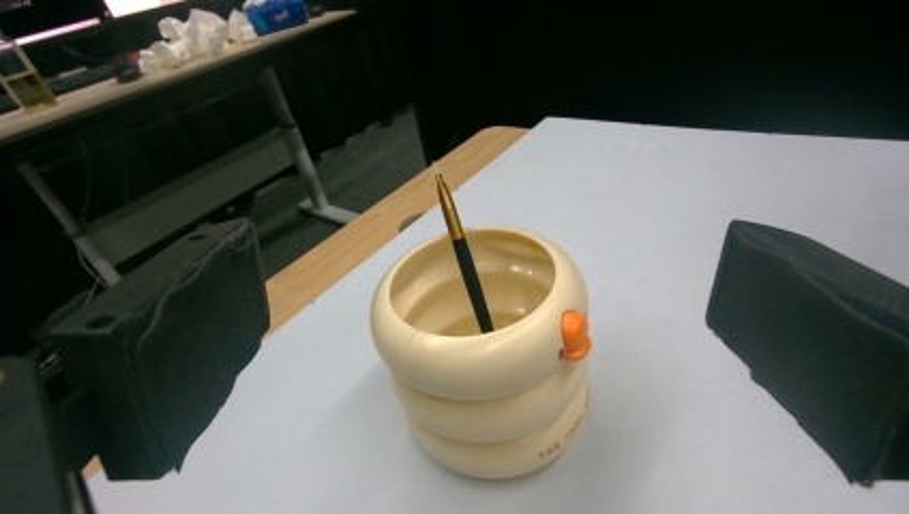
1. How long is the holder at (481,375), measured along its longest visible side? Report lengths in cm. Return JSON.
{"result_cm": 12.7}
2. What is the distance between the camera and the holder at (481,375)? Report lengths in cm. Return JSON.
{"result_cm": 18.8}
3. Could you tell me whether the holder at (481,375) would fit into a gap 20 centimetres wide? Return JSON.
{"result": true}
